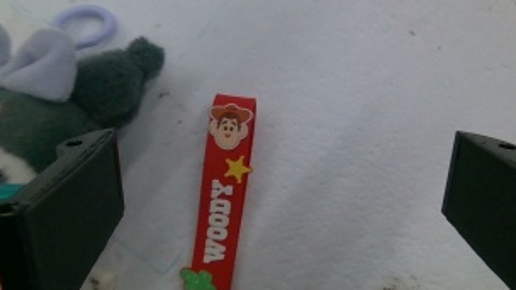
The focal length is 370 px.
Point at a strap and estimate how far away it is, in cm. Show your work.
Position in the image: (207, 277)
Endpoints: (199, 211), (239, 218)
Span in pixels = sqrt((239 - 199)^2 + (218 - 211)^2) = 41 px
True span ≈ 1.6 cm
Depth = focal length * true span / span in pixels = 370 * 1.6 / 41 = 14.4 cm
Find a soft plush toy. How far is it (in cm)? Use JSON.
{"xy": [9, 102], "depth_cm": 11.5}
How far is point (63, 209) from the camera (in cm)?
7.0
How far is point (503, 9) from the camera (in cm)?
16.0
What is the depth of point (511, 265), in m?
0.076
